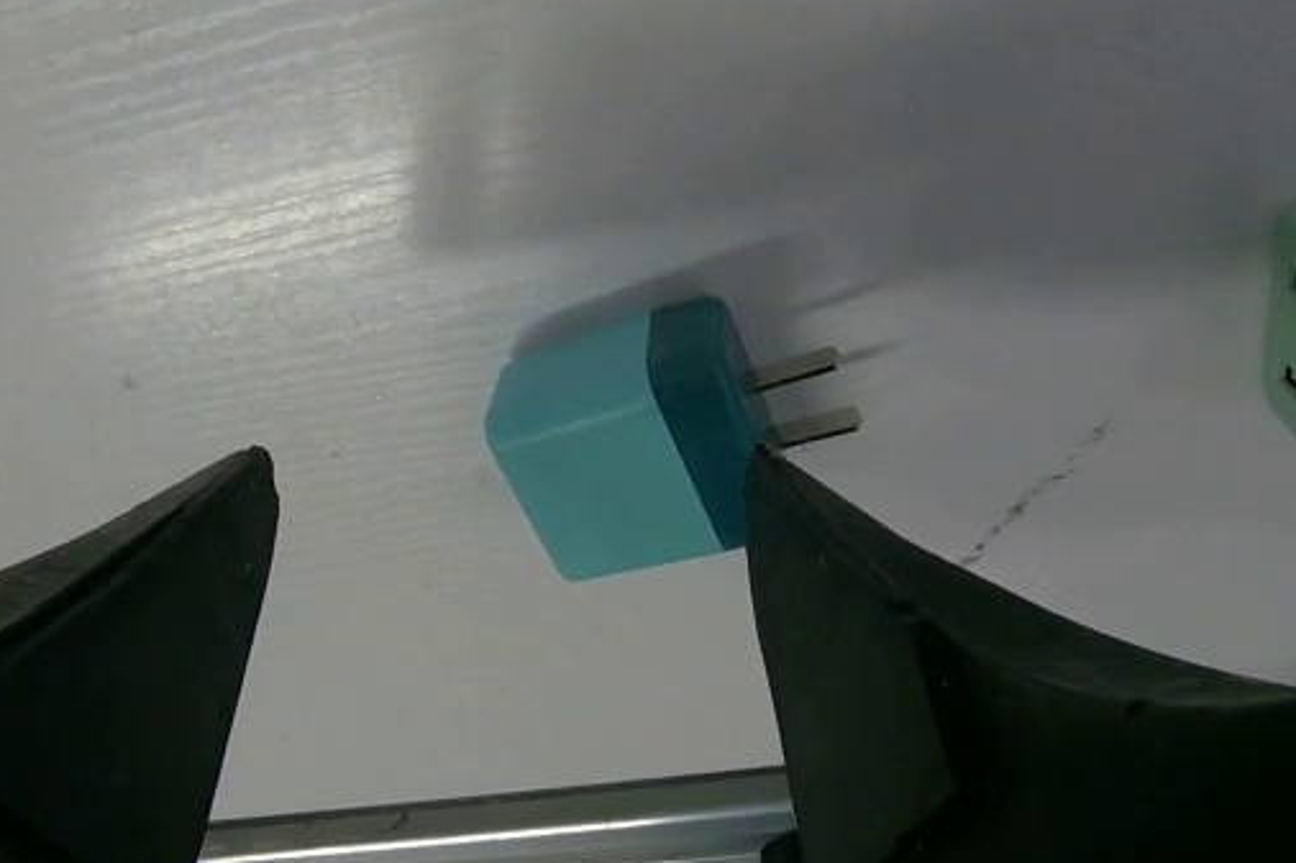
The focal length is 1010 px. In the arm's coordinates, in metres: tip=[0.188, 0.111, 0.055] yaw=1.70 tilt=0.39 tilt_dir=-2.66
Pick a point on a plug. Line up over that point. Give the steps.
Plug: pixel (626, 428)
Spot straight below the gripper: (540, 357)
Gap right in the image: about 0.017 m
Gap up in the image: about -0.004 m
Image right, in the arm's axes = (cos(yaw), sin(yaw)) = (cos(1.70), sin(1.70)) = (-0.129, 0.992)
Image up, in the arm's axes = (-sin(yaw), cos(yaw)) = (-0.992, -0.129)
Move = gap right * image right + gap up * image up = 0.017 * (-0.129, 0.992) + (-0.004) * (-0.992, -0.129) = (0.002, 0.017) m
Goal = tip + move = (0.188, 0.111) + (0.002, 0.017) = (0.190, 0.128) m
Length of the move = sqrt(0.002^2 + 0.017^2) = 0.017 m
Lined up already (within 0.02 m)? 0.017 < 0.02, so yes
